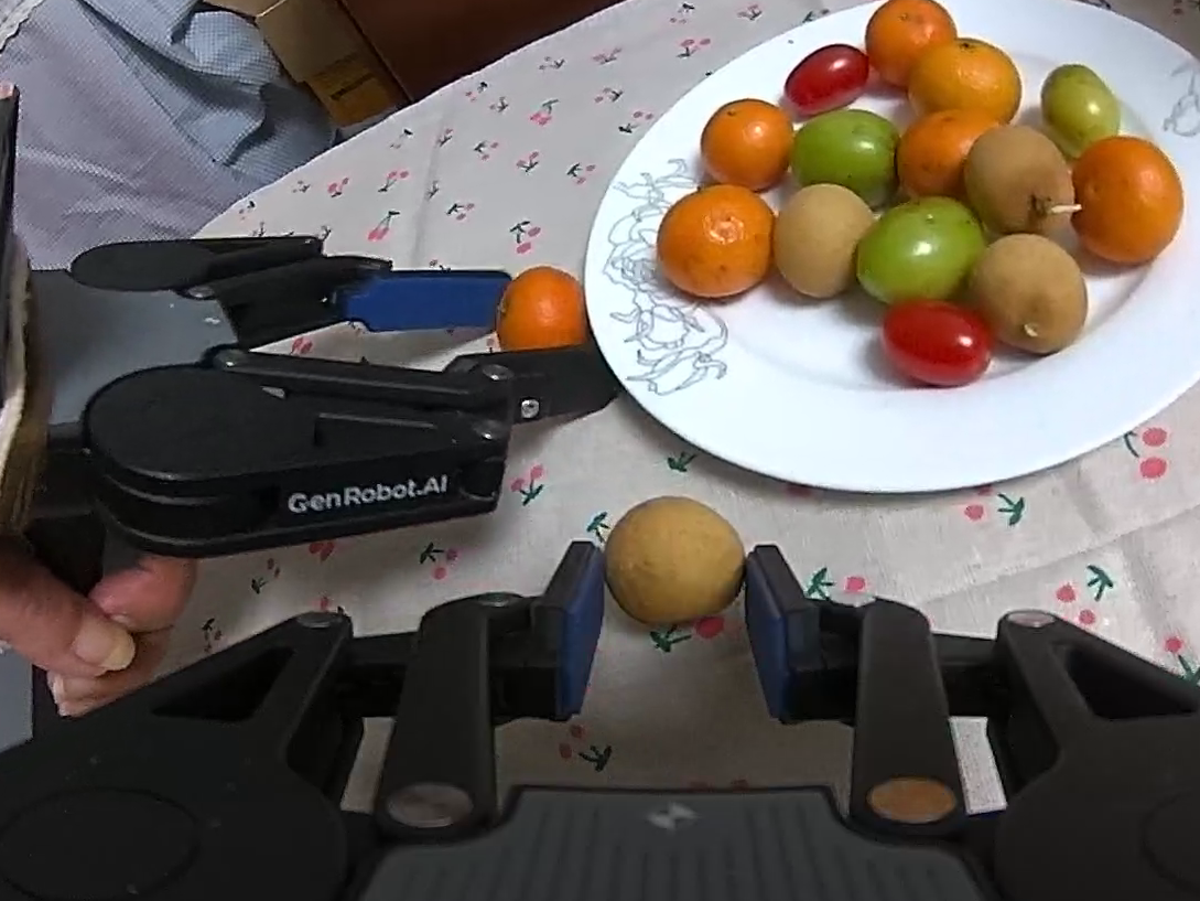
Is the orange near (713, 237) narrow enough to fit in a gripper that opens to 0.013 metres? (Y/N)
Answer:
N
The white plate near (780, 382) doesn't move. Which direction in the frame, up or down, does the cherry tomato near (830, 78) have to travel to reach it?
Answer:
down
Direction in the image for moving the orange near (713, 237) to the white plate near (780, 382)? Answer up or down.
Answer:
down
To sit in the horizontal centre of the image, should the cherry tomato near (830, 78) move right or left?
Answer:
left
